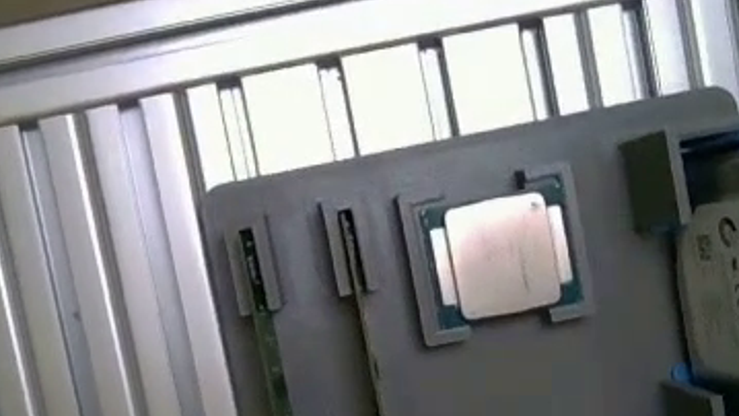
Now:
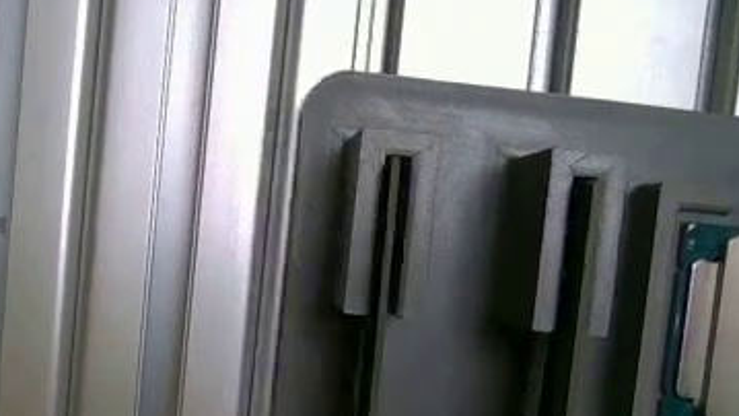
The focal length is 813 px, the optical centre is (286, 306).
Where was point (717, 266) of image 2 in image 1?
[442, 230]
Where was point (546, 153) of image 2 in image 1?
[326, 203]
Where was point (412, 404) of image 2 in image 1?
[312, 348]
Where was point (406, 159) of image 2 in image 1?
[256, 228]
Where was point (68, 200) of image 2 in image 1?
[106, 293]
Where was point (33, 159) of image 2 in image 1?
[82, 277]
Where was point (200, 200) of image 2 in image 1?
[172, 272]
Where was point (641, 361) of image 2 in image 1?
[419, 291]
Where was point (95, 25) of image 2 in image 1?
[92, 198]
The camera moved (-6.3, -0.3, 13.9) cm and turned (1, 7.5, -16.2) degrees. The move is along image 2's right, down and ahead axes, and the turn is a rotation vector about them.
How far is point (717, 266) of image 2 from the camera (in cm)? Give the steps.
In image 1: (442, 230)
Lens distortion: small
Corrected for the turn = (442, 230) rotated by (-1, -7.5, 16.2) degrees = (348, 276)
Parallax in x = 348 − 717 = -369 px
Pixels from centre = 348 − 286 = 62 px
Depth = (focal length × move right − pixels from centre × move ahead) / parallax = (813 × (-6.3) − 62 × 13.9) / (-369) = (-5121.9 − 861.8) / (-369) = -5983.7 / (-369) = 16.2 cm
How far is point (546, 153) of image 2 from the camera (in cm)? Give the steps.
In image 1: (326, 203)
Lens distortion: small
Corrected for the turn = (326, 203) rotated by (-1, -7.5, 16.2) degrees = (246, 217)
Parallax in x = 246 − 546 = -300 px
Pixels from centre = 246 − 286 = -40 px
Depth = (focal length × move right − pixels from centre × move ahead) / parallax = (813 × (-6.3) − (-40) × 13.9) / (-300) = (-5121.9 − (-556)) / (-300) = -4565.9 / (-300) = 15.2 cm
